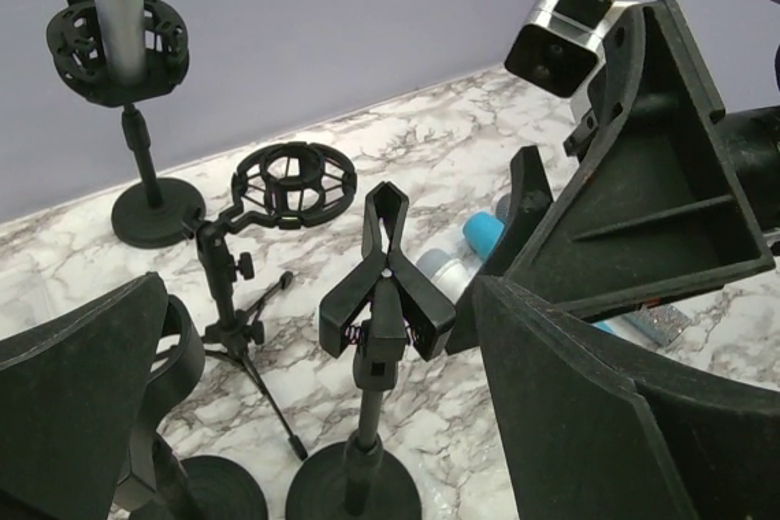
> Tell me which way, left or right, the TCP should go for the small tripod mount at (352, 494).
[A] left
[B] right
[B] right
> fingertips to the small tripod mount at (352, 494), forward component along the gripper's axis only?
18 millimeters
